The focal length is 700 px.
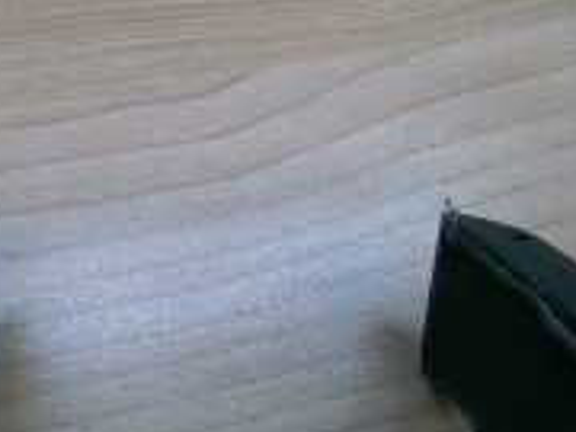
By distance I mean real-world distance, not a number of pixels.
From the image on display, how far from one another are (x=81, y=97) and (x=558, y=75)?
0.09 m

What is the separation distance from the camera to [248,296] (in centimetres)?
11.1

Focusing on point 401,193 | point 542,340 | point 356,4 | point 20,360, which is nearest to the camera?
point 542,340

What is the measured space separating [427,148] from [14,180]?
7.4 centimetres

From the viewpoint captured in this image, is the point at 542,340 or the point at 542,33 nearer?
the point at 542,340

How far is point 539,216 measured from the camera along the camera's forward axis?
0.13m

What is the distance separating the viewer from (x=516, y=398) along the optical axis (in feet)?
0.26

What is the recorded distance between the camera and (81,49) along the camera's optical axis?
0.428 ft

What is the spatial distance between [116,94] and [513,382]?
8.3cm

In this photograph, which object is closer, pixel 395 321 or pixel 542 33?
pixel 395 321

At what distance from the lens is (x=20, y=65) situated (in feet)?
0.41

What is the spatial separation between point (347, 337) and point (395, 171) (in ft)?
0.11

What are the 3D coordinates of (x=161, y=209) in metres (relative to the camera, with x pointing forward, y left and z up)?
(0.116, 0.022, 0.001)

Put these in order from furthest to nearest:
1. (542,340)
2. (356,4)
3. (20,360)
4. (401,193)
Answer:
1. (356,4)
2. (401,193)
3. (20,360)
4. (542,340)

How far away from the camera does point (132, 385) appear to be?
0.329ft

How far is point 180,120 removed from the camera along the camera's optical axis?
0.13 m

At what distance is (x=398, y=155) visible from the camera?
0.429 feet

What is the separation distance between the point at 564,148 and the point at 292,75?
0.05 meters

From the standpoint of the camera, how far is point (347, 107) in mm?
134

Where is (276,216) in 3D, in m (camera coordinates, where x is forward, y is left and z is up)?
(0.120, 0.002, 0.000)

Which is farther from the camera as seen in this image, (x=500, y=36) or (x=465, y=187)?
(x=500, y=36)

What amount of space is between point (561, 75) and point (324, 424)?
0.281 ft

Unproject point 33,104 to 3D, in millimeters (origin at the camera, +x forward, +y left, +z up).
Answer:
(122, 47, 21)
